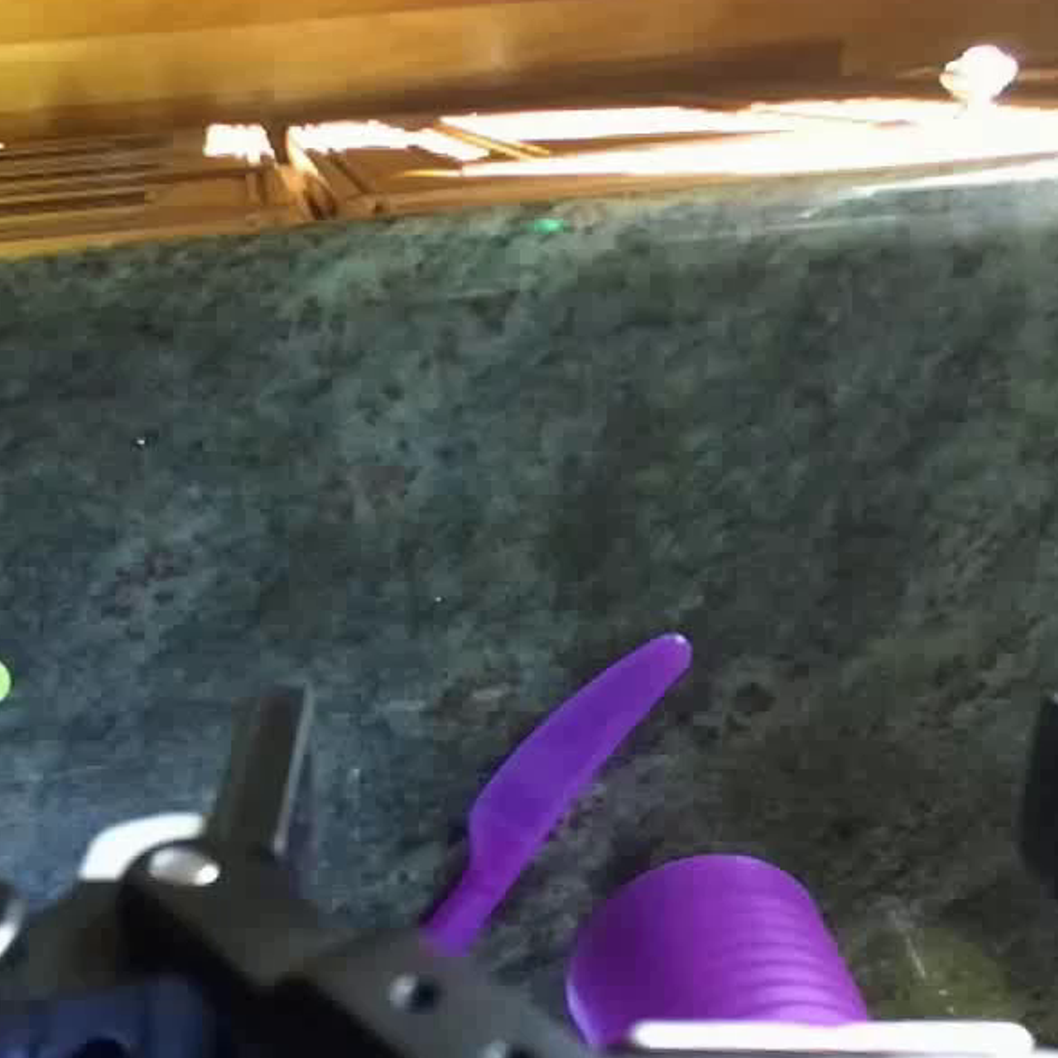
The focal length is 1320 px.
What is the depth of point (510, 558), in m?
0.323
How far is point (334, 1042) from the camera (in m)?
0.088
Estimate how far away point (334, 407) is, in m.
0.304
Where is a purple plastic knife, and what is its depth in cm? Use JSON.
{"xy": [520, 806], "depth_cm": 34.9}
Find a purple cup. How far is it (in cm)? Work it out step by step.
Pixel: (705, 945)
Edge pixels: (570, 960), (829, 934)
Size in pixels = √((829 − 570)² + (960 − 934)²) = 260 px
Real size ≈ 6.9 cm
Depth = focal length × real size ÷ size in pixels = 1320 × 6.9 ÷ 260 = 35.0 cm
